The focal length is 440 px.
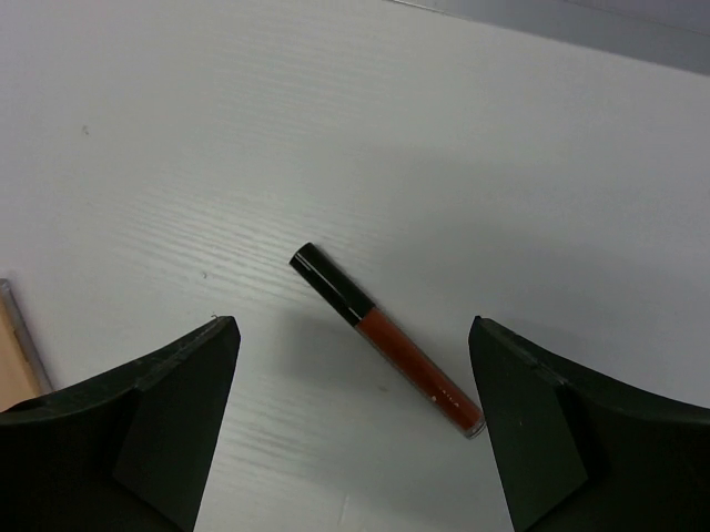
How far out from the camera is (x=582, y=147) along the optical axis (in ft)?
0.61

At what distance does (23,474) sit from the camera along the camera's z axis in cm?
5.5

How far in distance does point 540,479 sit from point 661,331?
0.13 meters

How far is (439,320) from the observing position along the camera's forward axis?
18.8 cm

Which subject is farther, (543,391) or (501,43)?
(501,43)

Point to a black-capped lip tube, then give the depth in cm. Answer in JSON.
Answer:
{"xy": [388, 345], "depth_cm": 18.2}

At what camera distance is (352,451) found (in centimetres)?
18.9

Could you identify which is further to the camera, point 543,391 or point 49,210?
point 49,210

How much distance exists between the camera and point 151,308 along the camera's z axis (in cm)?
19.6

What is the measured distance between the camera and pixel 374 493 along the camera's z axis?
187mm

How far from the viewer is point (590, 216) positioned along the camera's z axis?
18.6 centimetres

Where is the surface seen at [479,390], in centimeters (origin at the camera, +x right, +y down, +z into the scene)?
(4.0, 3.9, 13.6)

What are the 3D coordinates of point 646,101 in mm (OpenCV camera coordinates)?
(127, -70, 186)

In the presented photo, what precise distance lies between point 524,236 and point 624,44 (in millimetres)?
98

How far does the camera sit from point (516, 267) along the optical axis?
0.613 ft

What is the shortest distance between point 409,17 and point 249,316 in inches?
5.96

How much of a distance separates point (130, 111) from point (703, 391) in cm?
27.9
